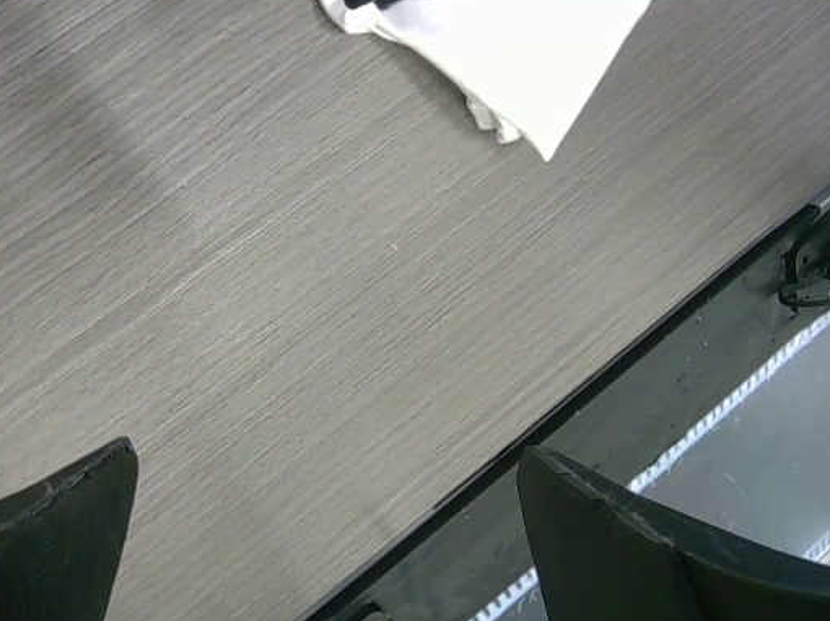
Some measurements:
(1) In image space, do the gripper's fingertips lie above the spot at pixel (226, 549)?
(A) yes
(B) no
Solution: A
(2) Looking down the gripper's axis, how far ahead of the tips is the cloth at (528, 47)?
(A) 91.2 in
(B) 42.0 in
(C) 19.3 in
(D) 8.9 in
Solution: D
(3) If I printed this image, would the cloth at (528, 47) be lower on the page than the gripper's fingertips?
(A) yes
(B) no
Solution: B
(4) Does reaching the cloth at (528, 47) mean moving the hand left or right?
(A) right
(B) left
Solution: A
